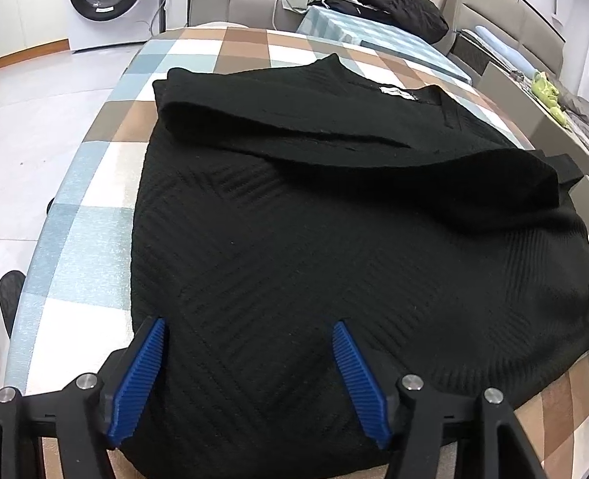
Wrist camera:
The depth gap between pixel (188,431) and the farther pixel (423,360) is 4.6 centimetres.
Looking through the camera, pixel (106,111) is about 23.6 centimetres away.
Of pixel (269,7) and pixel (58,236), the more distant from the viewpoint is pixel (269,7).
The distance from the camera to pixel (442,194) is 20.7 centimetres.
Pixel (316,165) has a depth from the camera of 19.1 centimetres.
In the real scene, pixel (58,236) and pixel (442,194) are separated by 27.2 centimetres, point to point.
